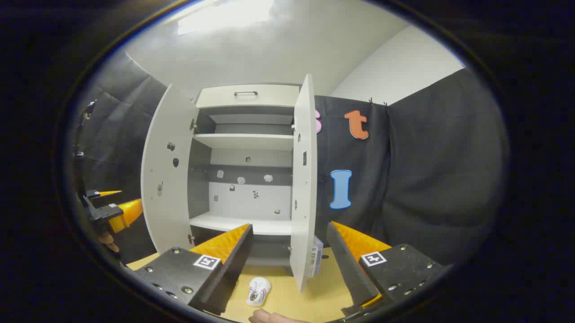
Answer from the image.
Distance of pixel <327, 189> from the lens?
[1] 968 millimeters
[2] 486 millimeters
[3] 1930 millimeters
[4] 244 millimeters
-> 1
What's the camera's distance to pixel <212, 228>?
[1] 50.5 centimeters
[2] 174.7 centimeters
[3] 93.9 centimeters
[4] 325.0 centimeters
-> 1
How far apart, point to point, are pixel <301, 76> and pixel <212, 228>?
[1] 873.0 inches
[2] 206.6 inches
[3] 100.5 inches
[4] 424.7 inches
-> 3
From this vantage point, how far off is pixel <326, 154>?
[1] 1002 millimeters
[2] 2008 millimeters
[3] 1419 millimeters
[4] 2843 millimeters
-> 1
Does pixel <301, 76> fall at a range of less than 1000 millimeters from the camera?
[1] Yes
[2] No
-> 2
